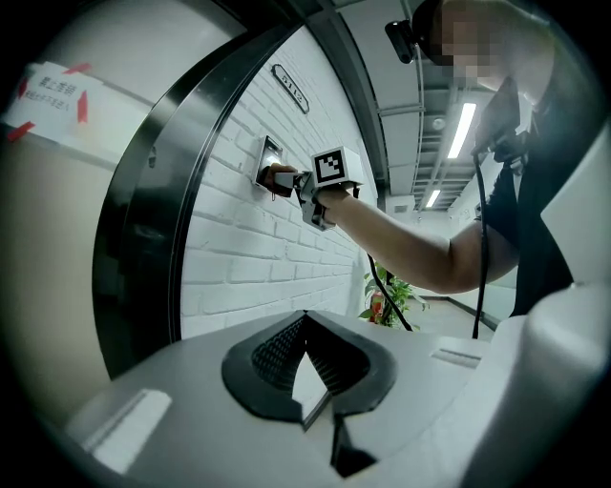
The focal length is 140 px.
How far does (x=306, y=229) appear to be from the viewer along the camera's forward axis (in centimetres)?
57.2

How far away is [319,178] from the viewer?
0.249 m

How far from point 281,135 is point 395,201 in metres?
4.148

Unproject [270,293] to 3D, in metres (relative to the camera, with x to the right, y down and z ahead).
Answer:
(-0.105, 0.149, 0.405)

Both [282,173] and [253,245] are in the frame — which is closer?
[282,173]

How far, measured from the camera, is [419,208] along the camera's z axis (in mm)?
4702

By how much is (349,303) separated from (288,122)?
1332 millimetres

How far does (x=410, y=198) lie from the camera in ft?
11.156

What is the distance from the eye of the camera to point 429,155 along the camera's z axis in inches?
91.16

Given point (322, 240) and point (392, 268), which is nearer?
point (392, 268)

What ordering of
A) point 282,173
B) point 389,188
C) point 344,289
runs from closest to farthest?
point 282,173 < point 344,289 < point 389,188

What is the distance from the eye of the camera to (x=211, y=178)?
0.819 feet

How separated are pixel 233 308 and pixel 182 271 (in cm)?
14.5

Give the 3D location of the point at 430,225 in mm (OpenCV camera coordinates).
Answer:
(4760, -664, 4529)

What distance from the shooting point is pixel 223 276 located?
0.283 m

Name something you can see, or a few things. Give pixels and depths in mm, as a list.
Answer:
- bunched reddish-brown cloth (275, 188): 345 mm

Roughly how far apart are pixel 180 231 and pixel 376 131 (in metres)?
2.936

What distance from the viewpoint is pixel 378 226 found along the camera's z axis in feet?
0.779
